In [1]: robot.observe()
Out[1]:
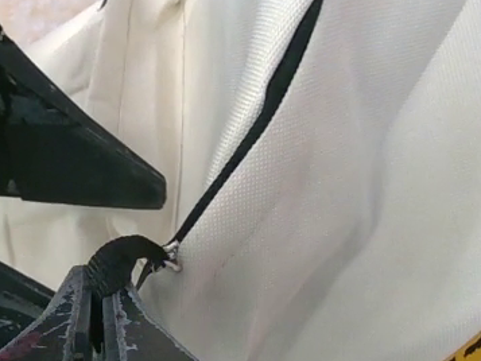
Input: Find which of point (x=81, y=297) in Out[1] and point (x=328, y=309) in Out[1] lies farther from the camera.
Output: point (x=328, y=309) in Out[1]
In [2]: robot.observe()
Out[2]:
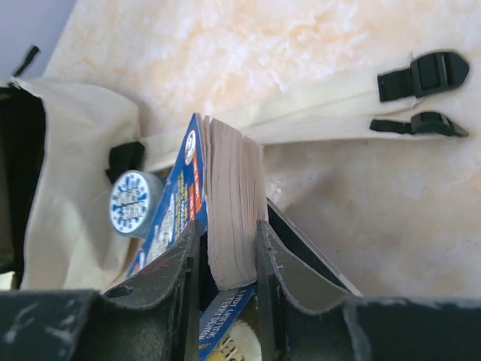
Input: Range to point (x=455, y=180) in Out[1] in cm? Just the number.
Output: 20.5
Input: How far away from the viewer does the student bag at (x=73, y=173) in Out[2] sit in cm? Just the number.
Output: 33.3
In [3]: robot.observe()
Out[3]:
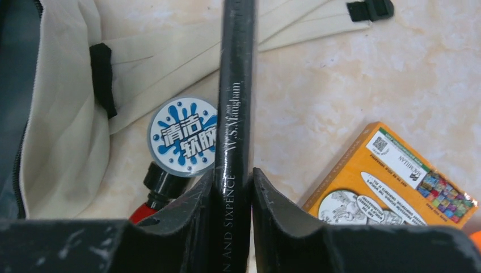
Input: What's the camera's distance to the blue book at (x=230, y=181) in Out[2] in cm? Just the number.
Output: 16.1
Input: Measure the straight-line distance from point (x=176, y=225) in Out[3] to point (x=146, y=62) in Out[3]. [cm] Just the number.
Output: 23.7
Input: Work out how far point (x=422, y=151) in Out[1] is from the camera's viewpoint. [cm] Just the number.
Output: 20.6
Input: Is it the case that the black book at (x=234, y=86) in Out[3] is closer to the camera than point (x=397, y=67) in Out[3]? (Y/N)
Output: Y
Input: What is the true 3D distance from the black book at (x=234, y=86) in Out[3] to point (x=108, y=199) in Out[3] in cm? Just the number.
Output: 20.1
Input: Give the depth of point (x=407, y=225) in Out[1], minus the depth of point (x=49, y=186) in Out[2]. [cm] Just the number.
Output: -11.1
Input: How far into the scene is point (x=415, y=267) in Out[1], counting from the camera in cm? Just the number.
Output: 20.6
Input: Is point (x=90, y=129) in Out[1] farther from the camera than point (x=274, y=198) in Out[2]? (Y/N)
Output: N
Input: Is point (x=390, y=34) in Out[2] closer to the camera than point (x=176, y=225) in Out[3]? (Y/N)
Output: N
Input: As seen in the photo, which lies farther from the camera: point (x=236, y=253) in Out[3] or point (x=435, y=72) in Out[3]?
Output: point (x=435, y=72) in Out[3]
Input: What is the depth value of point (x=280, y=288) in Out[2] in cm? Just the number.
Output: 7.8
